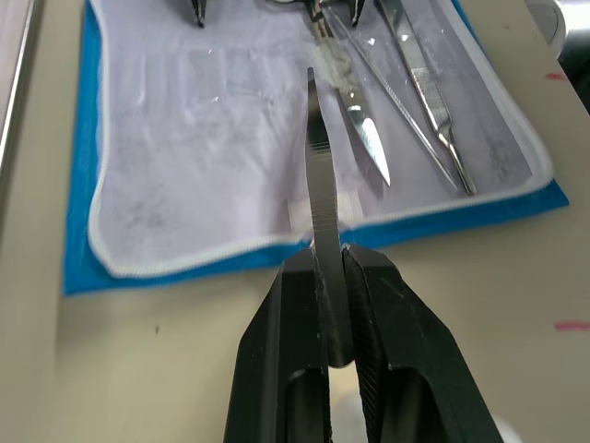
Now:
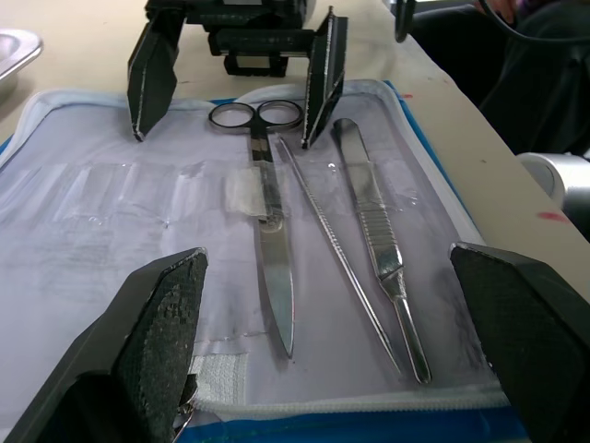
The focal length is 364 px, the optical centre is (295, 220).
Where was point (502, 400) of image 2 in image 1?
[518, 198]
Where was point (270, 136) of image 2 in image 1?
[323, 10]
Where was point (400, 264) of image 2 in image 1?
[450, 121]
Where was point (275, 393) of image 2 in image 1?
[383, 208]
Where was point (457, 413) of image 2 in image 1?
[492, 208]
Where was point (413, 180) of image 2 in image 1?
[452, 49]
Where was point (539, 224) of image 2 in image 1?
[548, 81]
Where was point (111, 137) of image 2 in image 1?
[173, 21]
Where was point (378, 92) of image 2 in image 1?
out of view
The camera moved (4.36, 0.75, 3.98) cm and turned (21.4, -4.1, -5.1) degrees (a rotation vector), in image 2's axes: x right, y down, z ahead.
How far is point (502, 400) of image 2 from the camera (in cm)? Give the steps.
In image 1: (518, 198)
Lens distortion: small
Corrected for the turn = (518, 198) rotated by (-21.4, 4.1, 5.1) degrees = (566, 364)
Shift in x = 566 - 502 = 64 px
Pixels from centre = 566 - 295 = 271 px
Depth = (focal length × move right - pixels from centre × move ahead) / shift = (364 × 4.36 - 271 × 3.98) / 64 = (1587.04 - 1078.58) / 64 = 508.46 / 64 = 7.9 cm
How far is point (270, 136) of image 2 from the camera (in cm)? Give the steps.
In image 1: (323, 10)
Lens distortion: small
Corrected for the turn = (323, 10) rotated by (-21.4, 4.1, 5.1) degrees = (355, 168)
Shift in x = 355 - 270 = 85 px
Pixels from centre = 355 - 295 = 60 px
Depth = (focal length × move right - pixels from centre × move ahead) / shift = (364 × 4.36 - 60 × 3.98) / 85 = (1587.04 - 238.8) / 85 = 1348.24 / 85 = 15.9 cm
